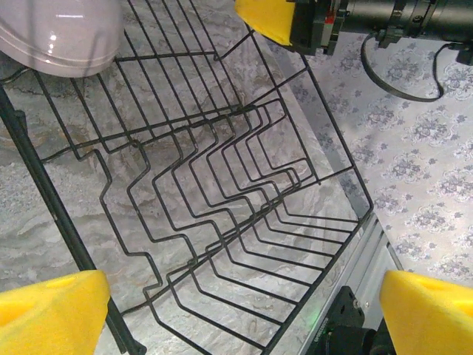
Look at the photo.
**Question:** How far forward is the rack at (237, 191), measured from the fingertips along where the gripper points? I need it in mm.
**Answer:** approximately 273 millimetres

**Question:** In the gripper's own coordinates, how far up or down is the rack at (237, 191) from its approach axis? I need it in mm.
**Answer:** down: 112 millimetres

